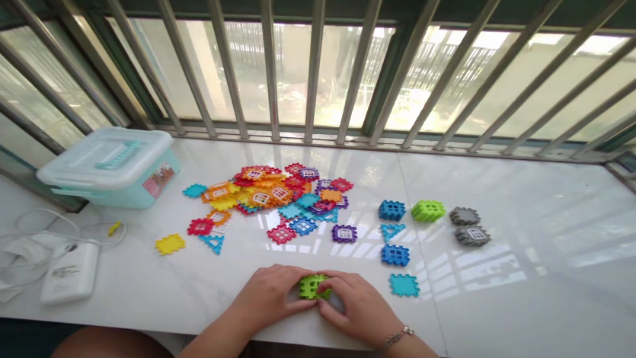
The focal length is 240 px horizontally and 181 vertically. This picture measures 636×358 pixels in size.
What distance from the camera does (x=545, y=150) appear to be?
2.616ft

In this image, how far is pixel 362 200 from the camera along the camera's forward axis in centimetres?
111.3

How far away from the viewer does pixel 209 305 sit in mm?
339

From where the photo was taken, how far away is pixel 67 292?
32.2 cm

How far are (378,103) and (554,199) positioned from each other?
74.9cm

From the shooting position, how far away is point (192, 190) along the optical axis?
22.54 inches

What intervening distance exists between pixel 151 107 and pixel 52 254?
619mm

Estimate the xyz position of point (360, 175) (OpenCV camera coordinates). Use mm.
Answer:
(170, -11, 1011)

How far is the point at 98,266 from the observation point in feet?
1.26

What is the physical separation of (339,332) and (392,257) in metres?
0.21

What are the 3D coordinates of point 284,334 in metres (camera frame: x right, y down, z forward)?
(-0.052, 0.328, 0.314)

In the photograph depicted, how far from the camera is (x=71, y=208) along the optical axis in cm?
49.5

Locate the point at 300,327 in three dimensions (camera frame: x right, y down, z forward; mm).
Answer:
(-26, 318, 325)

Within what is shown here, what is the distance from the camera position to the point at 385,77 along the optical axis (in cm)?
68.7

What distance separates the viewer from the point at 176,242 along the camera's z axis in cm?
44.3
